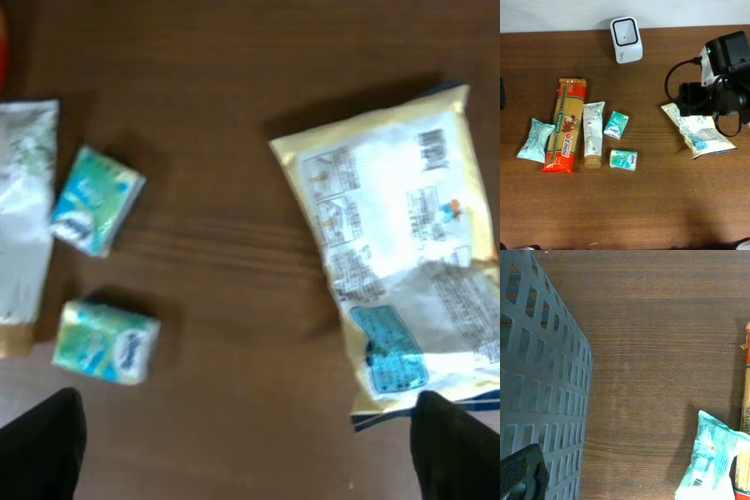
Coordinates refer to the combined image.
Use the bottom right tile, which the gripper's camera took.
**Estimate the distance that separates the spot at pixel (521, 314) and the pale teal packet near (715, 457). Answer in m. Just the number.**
0.279

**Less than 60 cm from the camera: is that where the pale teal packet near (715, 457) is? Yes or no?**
yes

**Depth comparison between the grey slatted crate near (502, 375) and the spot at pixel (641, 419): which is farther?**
spot at pixel (641, 419)

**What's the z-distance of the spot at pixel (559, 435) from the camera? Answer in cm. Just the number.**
26.7

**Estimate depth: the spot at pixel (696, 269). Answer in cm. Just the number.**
39.8

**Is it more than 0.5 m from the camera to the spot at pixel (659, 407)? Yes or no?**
no

